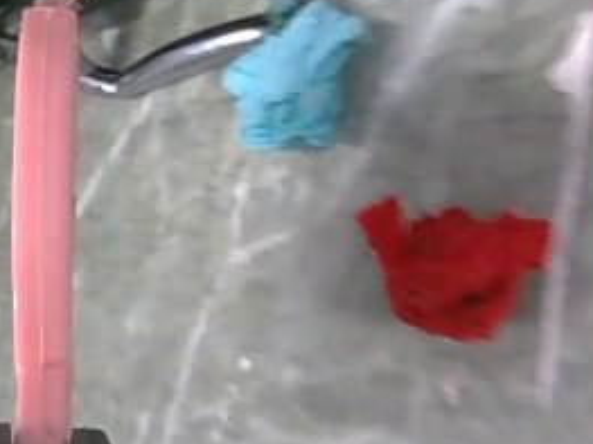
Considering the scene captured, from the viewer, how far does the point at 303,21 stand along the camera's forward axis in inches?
11.79

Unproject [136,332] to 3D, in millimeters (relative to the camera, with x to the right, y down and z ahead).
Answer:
(-60, 41, 363)

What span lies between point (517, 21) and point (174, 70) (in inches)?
4.66

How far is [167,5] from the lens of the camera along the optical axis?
0.354 meters

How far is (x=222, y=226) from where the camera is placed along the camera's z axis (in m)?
0.339

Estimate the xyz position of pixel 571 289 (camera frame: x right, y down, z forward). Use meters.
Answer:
(0.067, 0.018, 0.267)

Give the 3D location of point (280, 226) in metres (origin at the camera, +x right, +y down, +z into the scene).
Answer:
(-0.007, 0.002, 0.323)

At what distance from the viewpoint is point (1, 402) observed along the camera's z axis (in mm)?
417

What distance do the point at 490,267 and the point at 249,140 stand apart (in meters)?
0.088

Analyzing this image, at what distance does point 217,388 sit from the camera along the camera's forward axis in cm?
33.8

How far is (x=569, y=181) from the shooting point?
268mm

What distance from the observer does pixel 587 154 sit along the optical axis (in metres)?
0.266

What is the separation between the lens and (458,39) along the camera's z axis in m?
0.288

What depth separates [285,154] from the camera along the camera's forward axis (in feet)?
1.061

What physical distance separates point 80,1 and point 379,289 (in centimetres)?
14.9
